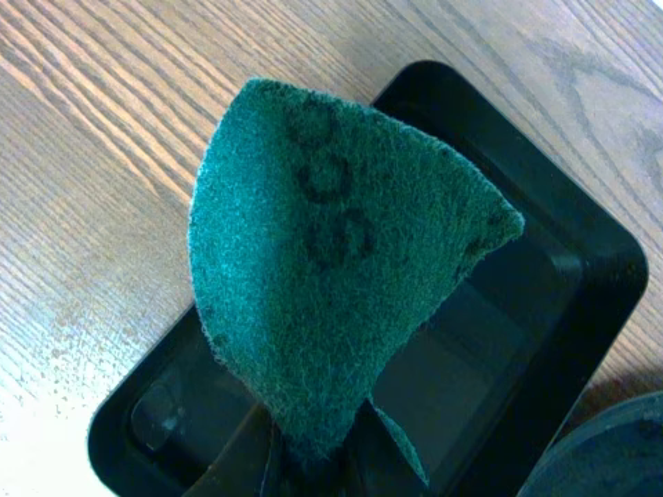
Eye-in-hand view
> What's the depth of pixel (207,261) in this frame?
7.1 cm.
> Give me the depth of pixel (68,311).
22.9 cm.
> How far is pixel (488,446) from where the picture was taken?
26.3 cm.
